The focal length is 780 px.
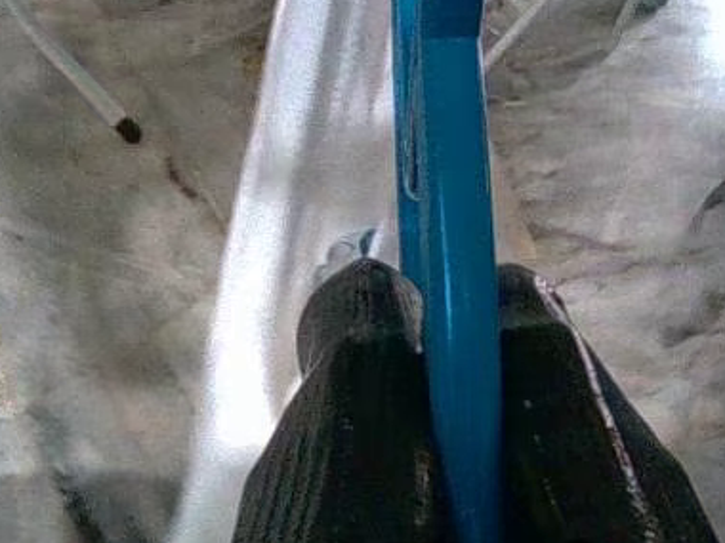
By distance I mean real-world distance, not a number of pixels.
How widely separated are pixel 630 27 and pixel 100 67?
0.900 metres

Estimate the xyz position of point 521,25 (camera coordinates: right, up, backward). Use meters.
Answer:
(0.223, 0.343, -1.074)

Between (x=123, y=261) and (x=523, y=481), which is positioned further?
(x=123, y=261)

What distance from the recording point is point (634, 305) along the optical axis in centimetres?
103.5

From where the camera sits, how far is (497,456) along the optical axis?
0.206 feet

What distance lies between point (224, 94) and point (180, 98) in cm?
5.9

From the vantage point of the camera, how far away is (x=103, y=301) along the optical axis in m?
0.874

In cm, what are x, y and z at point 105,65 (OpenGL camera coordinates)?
(-34.3, 27.4, -104.0)

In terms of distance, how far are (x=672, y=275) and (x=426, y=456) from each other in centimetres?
110.6

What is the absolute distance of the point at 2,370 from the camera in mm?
815

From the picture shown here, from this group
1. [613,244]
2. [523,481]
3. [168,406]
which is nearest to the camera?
[523,481]

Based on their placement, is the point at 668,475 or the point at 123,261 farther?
the point at 123,261

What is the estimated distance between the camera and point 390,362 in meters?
0.068

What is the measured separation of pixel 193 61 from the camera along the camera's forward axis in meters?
1.076

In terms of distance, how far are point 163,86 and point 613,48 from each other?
30.04 inches

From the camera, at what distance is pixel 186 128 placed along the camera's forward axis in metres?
1.017

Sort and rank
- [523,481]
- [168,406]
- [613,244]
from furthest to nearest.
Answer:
[613,244] > [168,406] > [523,481]

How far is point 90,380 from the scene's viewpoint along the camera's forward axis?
0.828 meters

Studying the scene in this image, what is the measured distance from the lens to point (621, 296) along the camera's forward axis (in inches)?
40.96

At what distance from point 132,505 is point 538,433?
78.4 cm

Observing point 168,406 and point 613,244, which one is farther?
point 613,244

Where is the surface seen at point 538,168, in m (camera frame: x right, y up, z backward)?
(0.260, 0.150, -1.130)

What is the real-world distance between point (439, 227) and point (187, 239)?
2.938 ft
